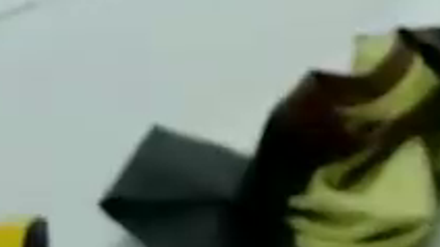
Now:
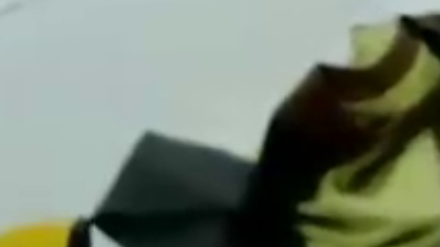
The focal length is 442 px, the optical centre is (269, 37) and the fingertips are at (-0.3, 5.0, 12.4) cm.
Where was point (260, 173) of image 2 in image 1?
[255, 168]
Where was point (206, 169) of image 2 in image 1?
[207, 161]
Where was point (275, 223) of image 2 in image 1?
[267, 214]
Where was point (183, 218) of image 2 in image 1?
[182, 206]
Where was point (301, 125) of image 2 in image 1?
[296, 126]
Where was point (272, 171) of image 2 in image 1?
[267, 166]
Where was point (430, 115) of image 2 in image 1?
[420, 122]
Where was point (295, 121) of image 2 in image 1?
[290, 122]
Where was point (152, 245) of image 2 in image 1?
[154, 229]
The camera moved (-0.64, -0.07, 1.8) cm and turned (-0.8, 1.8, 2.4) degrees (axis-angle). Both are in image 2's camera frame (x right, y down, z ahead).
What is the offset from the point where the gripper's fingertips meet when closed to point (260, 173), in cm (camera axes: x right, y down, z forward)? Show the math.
Same point in image 1: (255, 168)
Lens distortion: small
With the camera's turn undone = (255, 168) rotated by (0.8, -1.8, -2.4) degrees = (247, 162)
Shift in x = 247 - 260 = -13 px
Pixels from centre = 247 - 269 = -22 px
Depth = (focal length * move right - pixels from centre * move ahead) / shift = (442 * (-0.64) - (-22) * 1.8) / (-13) = (-282.88 - (-39.6)) / (-13) = -243.28 / (-13) = 18.7 cm
Right of the camera ~ -0.4 cm
Down from the camera ~ 6.0 cm
From the fingertips = (right, down, depth) - fingertips = (-0.4, 6.0, 18.7) - (-0.3, 5.0, 12.4) = (-0.1, 1.0, 6.3) cm
Would closing now pinch that exact spot? no
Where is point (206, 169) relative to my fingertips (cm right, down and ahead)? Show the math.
Same point in image 1: (207, 161)
Lens distortion: too large to triangulate
Depth by eye ~ 22.5 cm
Right of the camera ~ -3.3 cm
Down from the camera ~ 7.0 cm
From the fingertips = (right, down, depth) - fingertips = (-3.3, 7.0, 22.5) - (-0.3, 5.0, 12.4) = (-3.0, 2.0, 10.1) cm
Would closing now pinch that exact spot? no
